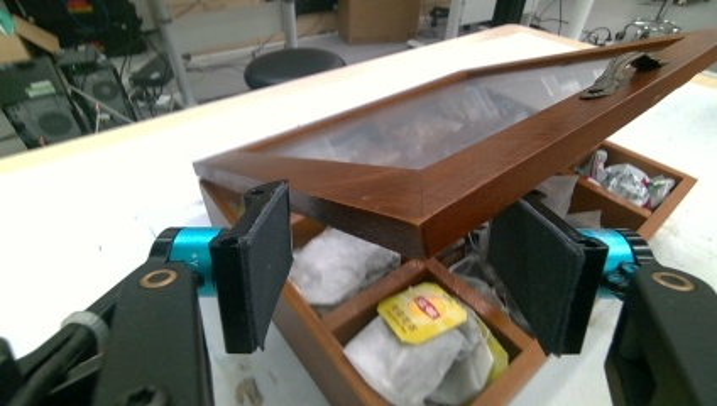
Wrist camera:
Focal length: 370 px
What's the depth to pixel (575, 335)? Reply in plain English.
The estimated depth of pixel (575, 335) from the camera is 7.5 centimetres.
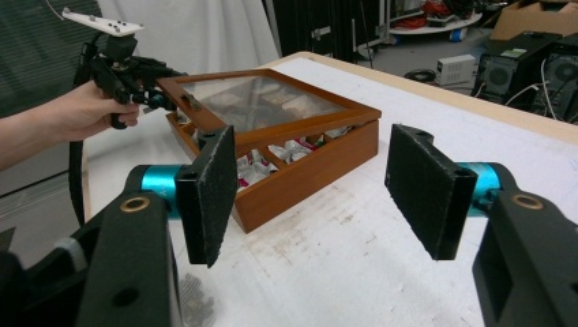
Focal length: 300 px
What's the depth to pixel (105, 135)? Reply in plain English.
The estimated depth of pixel (105, 135) from the camera is 56.7 centimetres.
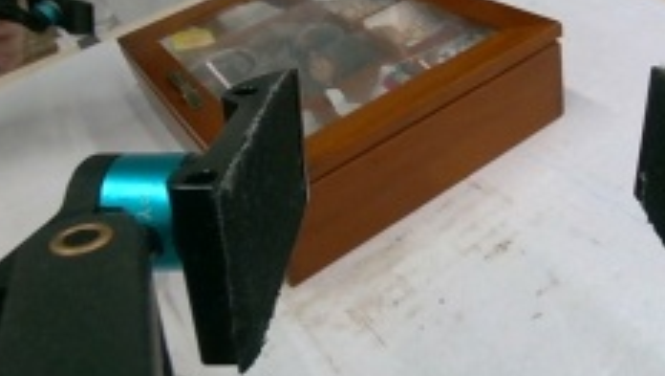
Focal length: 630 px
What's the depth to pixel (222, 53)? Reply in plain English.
The estimated depth of pixel (222, 53) from the camera is 43.3 centimetres.
